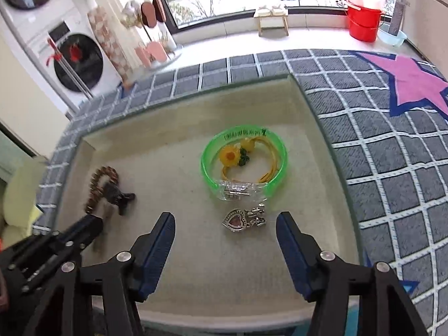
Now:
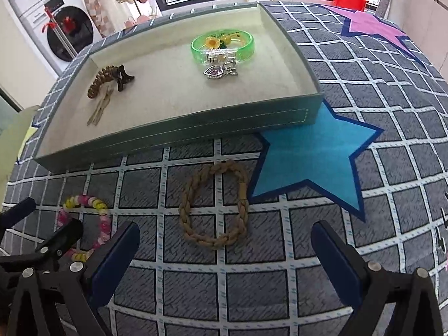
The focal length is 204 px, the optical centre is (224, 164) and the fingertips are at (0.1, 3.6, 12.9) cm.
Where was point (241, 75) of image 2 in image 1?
[271, 224]
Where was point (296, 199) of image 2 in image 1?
out of view
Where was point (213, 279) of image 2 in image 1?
out of view
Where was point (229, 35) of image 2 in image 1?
[251, 136]
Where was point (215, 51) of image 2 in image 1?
[235, 184]
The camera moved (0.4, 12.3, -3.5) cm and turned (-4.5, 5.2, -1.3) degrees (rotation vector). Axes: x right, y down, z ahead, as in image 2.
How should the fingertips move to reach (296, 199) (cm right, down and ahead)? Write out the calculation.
Match in image 1: out of view, so can't triangulate
Depth ≈ 12.9 cm
Right of the camera ≈ 4.8 cm
Down from the camera ≈ 2.3 cm
Offset = (right, down, depth) − fingertips = (4.8, 2.3, 12.9) − (0.1, 3.6, 12.9) = (4.7, -1.3, 0.0) cm
Would closing now pinch that exact spot? maybe
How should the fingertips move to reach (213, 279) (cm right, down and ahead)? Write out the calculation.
Match in image 1: out of view, so can't triangulate
Depth ≈ 11.4 cm
Right of the camera ≈ -0.7 cm
Down from the camera ≈ 7.2 cm
Offset = (right, down, depth) − fingertips = (-0.7, 7.2, 11.4) − (0.1, 3.6, 12.9) = (-0.8, 3.6, -1.5) cm
Would closing now pinch that exact spot? no
